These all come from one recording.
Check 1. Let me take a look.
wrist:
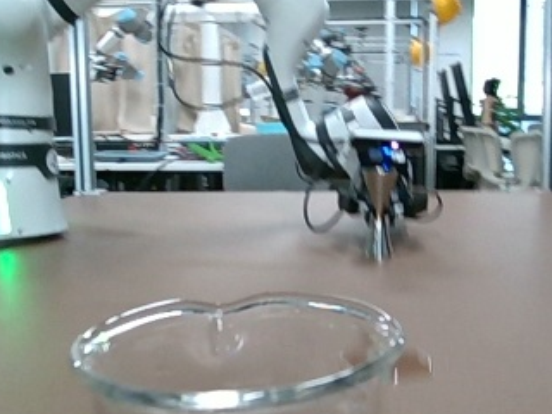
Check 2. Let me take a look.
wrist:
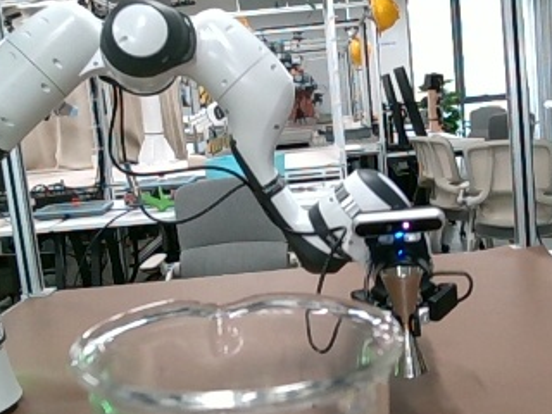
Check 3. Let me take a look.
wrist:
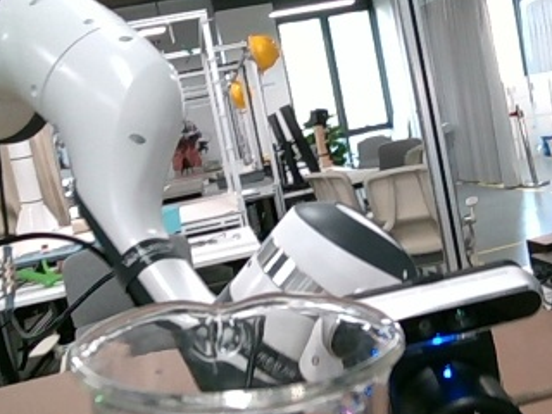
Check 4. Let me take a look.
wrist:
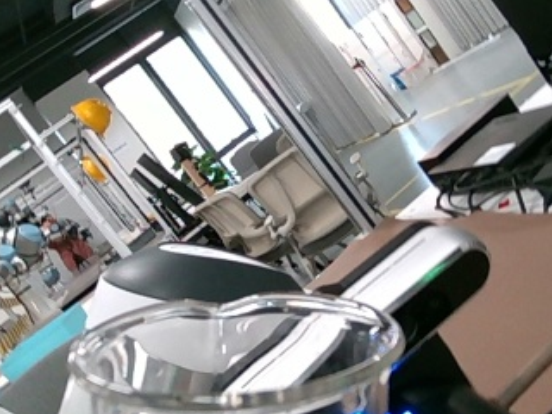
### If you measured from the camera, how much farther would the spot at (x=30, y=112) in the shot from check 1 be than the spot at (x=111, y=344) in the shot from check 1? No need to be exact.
90 cm.

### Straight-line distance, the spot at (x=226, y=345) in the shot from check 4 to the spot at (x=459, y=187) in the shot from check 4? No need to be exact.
105 cm.

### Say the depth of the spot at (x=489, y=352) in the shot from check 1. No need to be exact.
54 cm.

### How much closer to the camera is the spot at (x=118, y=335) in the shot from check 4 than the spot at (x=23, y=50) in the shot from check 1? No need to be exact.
86 cm.

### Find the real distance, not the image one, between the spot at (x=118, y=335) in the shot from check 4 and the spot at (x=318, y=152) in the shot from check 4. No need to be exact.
123 cm.

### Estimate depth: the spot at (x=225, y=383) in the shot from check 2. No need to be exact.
13 cm.

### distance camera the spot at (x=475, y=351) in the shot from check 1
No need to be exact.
54 cm.

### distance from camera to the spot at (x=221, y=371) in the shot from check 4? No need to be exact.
13 cm.

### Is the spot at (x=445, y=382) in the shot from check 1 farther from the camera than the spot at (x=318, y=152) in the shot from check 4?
No.

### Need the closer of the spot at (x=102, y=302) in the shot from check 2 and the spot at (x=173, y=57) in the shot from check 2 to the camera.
The spot at (x=173, y=57) in the shot from check 2.

